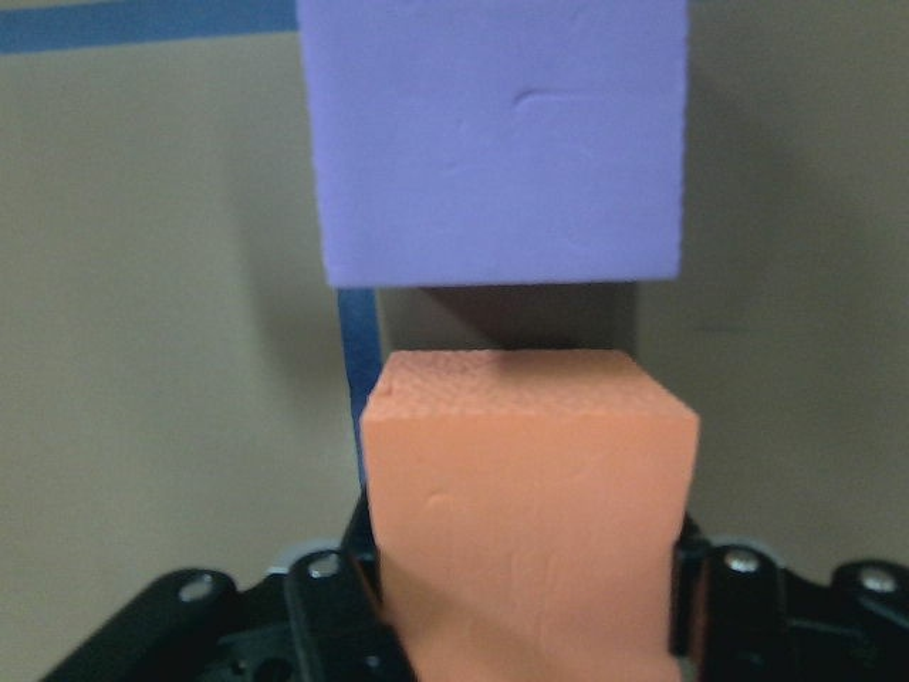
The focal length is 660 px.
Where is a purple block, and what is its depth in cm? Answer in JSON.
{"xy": [490, 144], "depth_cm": 10.6}
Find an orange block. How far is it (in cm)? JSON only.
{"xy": [526, 496], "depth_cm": 12.0}
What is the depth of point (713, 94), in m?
0.16
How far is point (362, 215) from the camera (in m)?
0.11
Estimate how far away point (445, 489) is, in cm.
12.0
